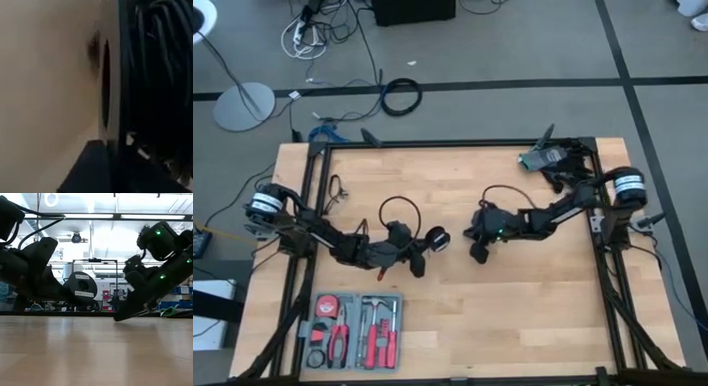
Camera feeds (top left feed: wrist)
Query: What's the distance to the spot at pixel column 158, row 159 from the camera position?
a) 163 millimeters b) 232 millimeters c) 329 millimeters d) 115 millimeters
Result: d)
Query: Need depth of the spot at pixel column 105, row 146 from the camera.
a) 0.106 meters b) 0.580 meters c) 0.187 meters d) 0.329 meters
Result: a)
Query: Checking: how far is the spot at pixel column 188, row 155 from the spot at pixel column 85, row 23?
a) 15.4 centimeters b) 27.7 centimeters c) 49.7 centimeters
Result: a)
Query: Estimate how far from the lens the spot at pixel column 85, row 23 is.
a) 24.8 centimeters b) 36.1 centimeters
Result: a)
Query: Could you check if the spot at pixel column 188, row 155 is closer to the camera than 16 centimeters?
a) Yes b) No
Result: a)
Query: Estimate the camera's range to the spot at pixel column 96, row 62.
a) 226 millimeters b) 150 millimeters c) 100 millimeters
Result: a)
